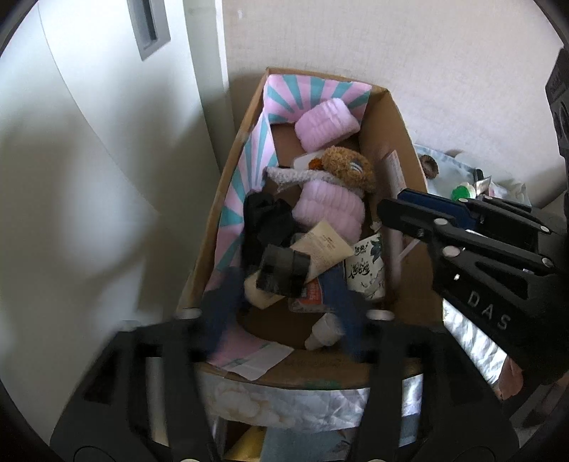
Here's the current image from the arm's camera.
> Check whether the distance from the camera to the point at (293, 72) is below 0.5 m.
Yes.
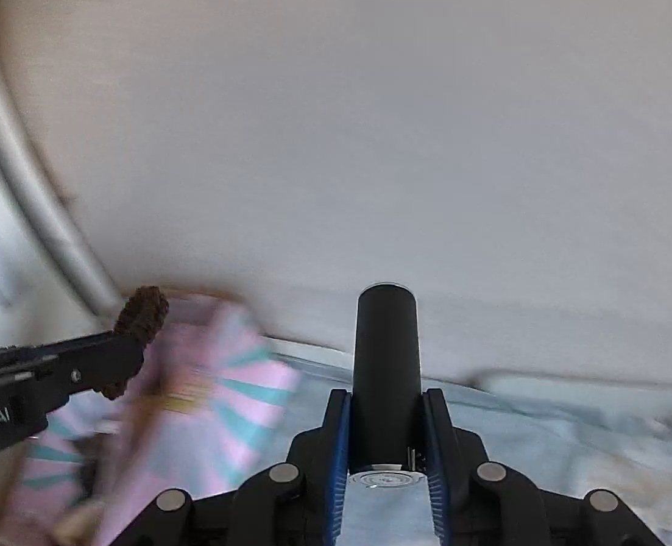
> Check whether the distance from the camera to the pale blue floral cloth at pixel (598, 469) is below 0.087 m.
No.
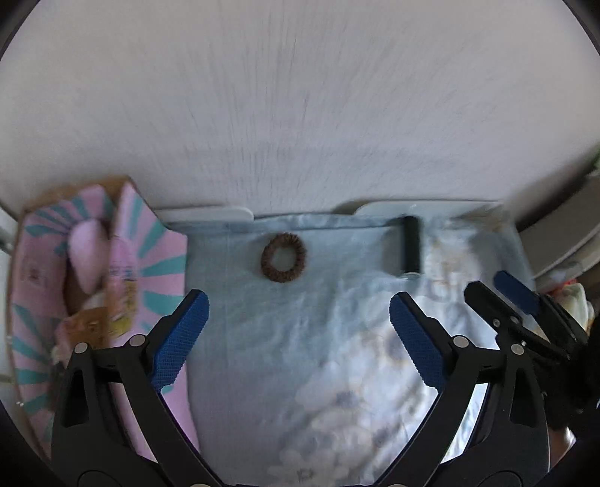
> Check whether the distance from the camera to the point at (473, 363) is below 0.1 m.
Yes.
